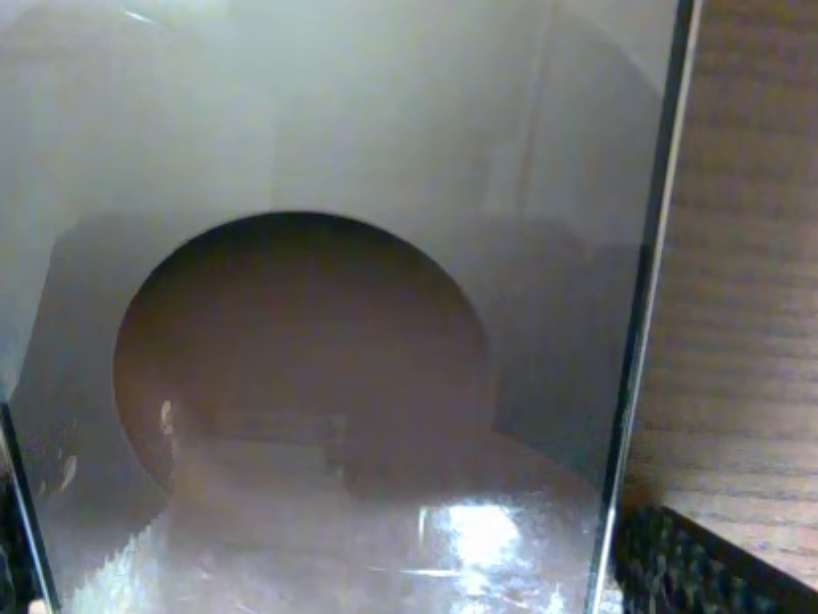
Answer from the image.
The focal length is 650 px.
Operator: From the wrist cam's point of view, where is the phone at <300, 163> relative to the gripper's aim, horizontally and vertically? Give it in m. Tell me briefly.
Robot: Just 0.003 m left and 0.056 m up.
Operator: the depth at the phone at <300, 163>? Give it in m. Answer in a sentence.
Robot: The depth is 0.069 m.
